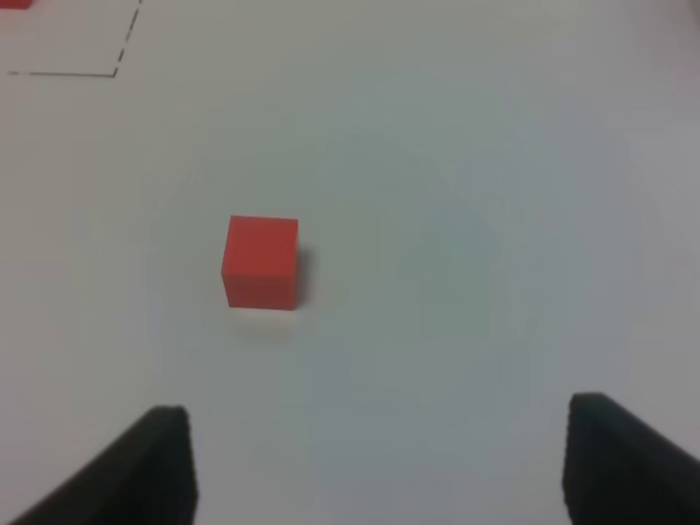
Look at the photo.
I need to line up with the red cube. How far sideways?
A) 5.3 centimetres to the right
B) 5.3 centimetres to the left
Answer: B
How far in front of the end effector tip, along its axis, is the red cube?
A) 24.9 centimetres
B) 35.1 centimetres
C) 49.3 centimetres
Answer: A
